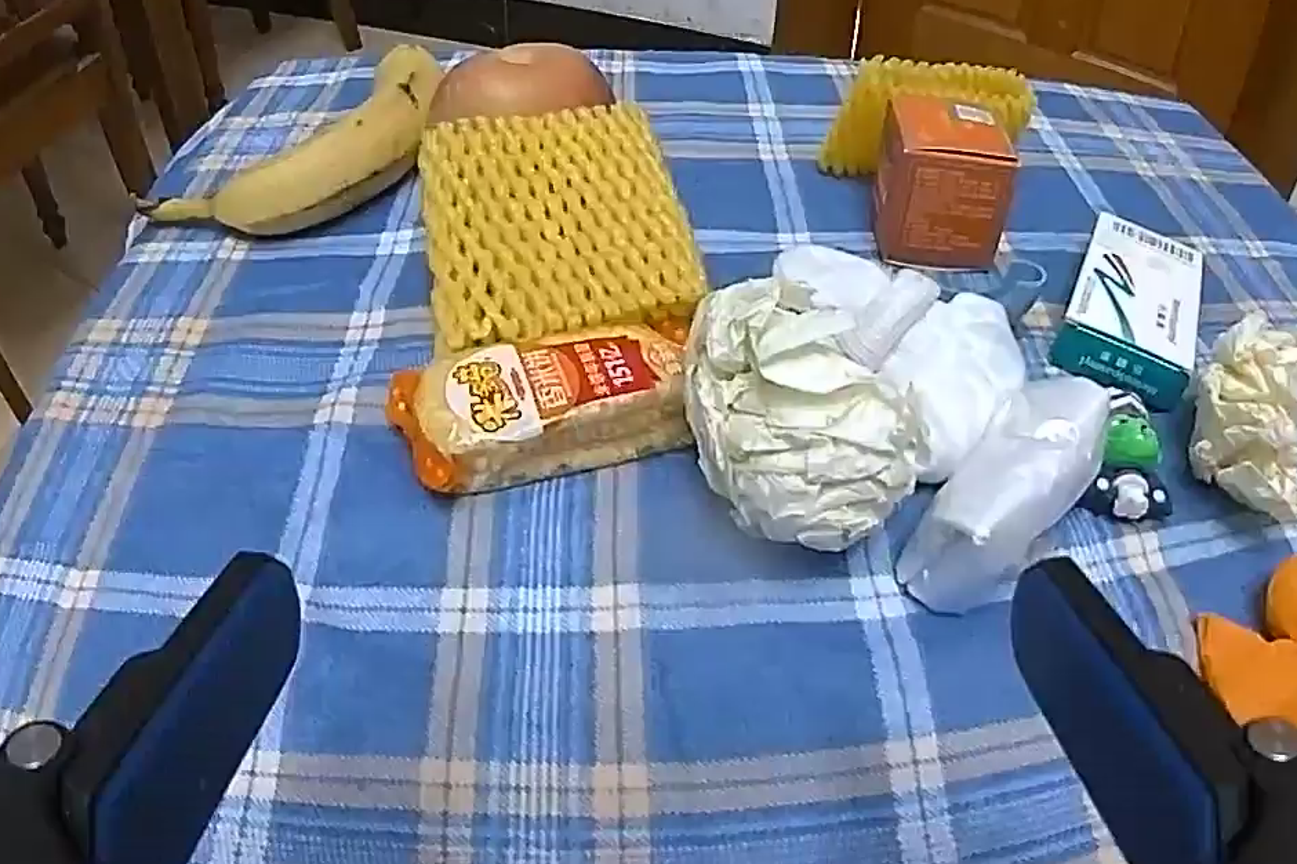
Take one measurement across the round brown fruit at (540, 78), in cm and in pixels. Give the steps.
Physical size: about 6.0 cm
Edge pixels: (437, 87), (602, 74)
Size in the image = sqrt((602 - 437)^2 + (87 - 74)^2) = 166 px
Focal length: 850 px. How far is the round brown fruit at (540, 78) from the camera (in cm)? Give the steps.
Depth = focal length * physical size / size in the image = 850 * 6.0 / 166 = 30.7 cm
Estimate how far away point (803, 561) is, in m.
0.21
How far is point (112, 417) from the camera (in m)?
0.23
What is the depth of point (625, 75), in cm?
41.8
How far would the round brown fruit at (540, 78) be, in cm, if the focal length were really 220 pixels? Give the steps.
Depth = focal length * physical size / size in the image = 220 * 6.0 / 166 = 8.0 cm
